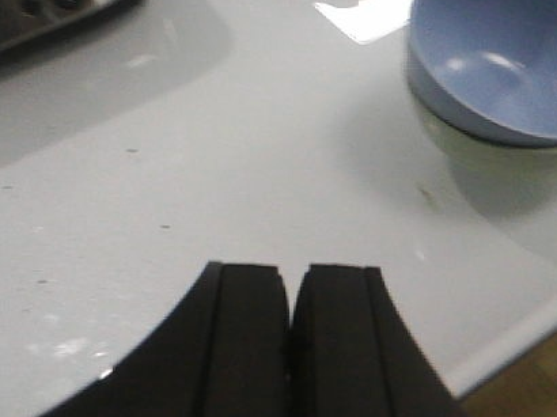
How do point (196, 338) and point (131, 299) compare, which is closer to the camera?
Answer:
point (196, 338)
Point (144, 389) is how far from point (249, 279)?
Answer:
1.3 inches
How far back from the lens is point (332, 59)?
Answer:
19.5 inches
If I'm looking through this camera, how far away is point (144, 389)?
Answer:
3.1 inches
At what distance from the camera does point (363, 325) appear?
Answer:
3.8 inches
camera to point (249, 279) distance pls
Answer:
4.3 inches
